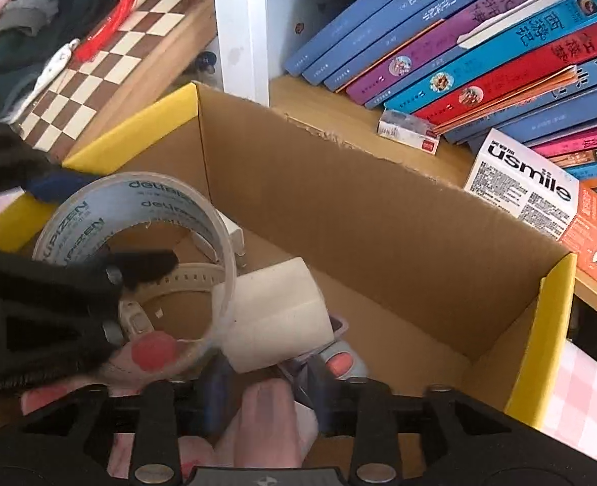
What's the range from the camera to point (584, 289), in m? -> Looks like 0.234 m.
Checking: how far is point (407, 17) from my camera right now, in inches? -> Somewhere near 10.7 in.
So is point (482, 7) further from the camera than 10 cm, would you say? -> Yes.
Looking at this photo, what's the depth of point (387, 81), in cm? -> Roughly 32.0 cm from the viewpoint.
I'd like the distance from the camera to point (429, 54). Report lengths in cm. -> Depth: 27.9 cm.
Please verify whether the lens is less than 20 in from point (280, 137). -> Yes.
